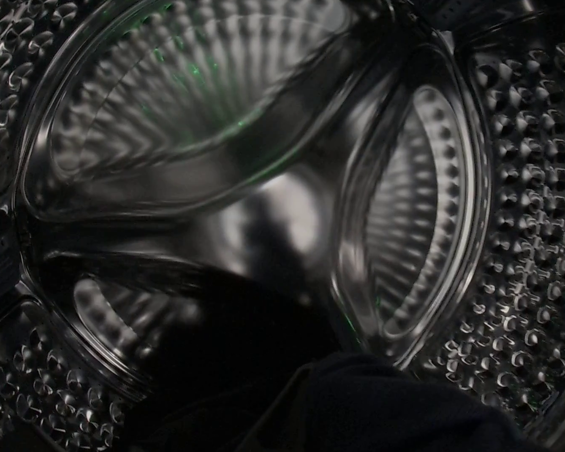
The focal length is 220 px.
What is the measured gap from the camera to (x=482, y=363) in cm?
15.1

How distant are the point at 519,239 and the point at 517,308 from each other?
7.9cm

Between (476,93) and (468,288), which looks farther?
(468,288)

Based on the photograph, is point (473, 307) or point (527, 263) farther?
point (473, 307)

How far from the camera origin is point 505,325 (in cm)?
14.7

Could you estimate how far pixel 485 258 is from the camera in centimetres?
19.7

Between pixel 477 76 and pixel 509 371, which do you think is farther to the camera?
pixel 477 76

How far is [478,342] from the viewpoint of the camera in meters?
0.169

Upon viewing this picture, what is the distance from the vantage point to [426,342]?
0.744 ft

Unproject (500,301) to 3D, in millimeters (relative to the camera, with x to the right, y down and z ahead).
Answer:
(247, 82, 164)

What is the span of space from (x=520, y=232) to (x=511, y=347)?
0.430 ft

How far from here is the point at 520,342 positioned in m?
0.123

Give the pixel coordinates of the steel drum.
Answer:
[555,183]

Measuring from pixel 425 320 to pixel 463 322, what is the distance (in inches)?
2.04

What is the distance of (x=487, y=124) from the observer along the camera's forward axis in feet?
0.565

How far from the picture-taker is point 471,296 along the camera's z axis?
20.4 centimetres

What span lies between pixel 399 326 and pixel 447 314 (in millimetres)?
75

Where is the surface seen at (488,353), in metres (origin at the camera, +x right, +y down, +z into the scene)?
(0.227, 0.141, 0.150)
